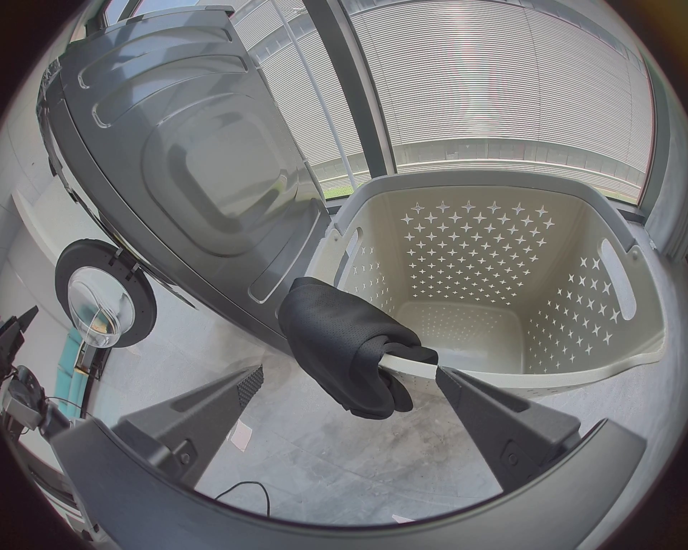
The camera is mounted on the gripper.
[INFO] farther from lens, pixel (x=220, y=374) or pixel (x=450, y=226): Pixel (x=220, y=374)
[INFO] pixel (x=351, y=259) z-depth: 0.27 metres
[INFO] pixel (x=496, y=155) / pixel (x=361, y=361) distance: 0.90 metres
